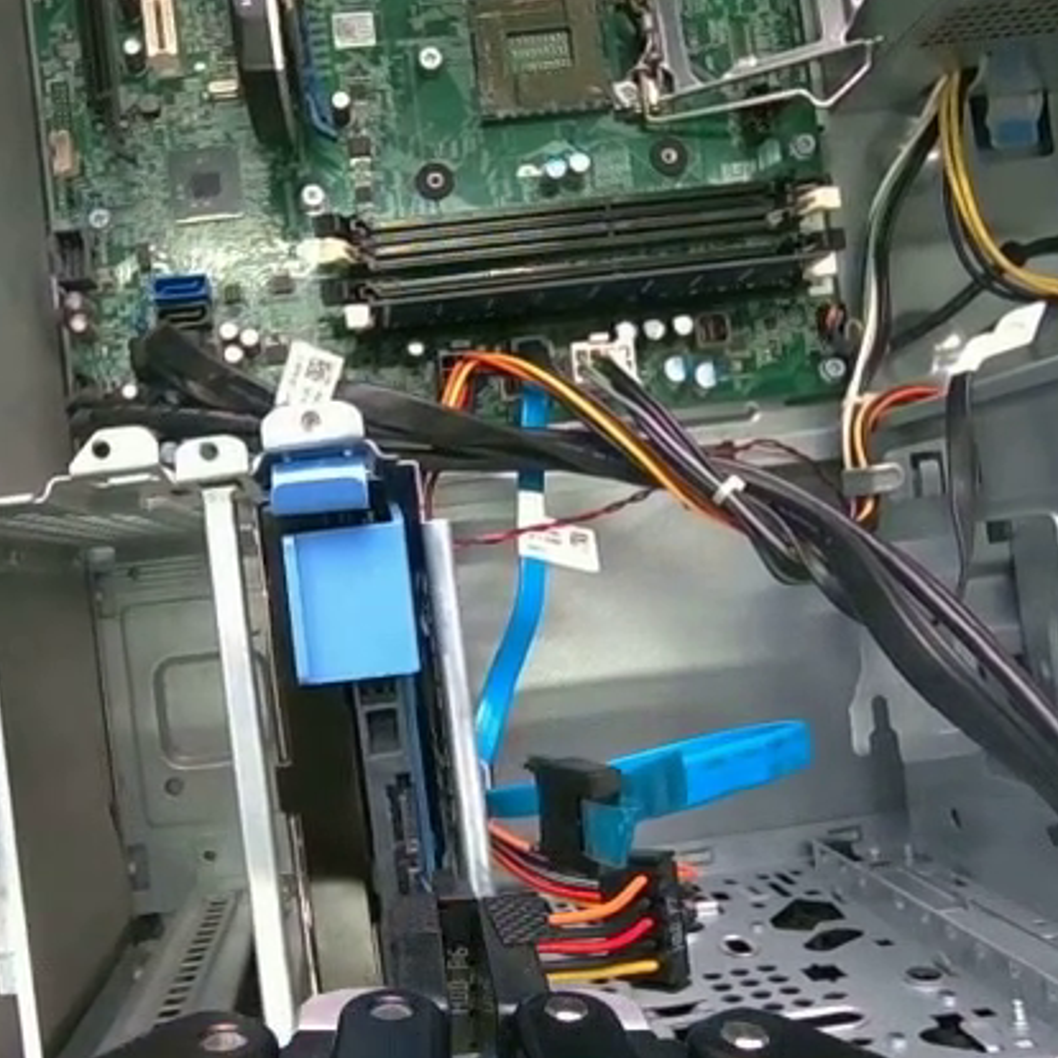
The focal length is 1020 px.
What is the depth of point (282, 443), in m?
0.172
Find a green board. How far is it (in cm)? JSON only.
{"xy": [376, 14], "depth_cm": 31.9}
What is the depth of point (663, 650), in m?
0.334
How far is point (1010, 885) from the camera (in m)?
0.272
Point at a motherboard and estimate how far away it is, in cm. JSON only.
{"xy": [392, 149], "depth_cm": 31.7}
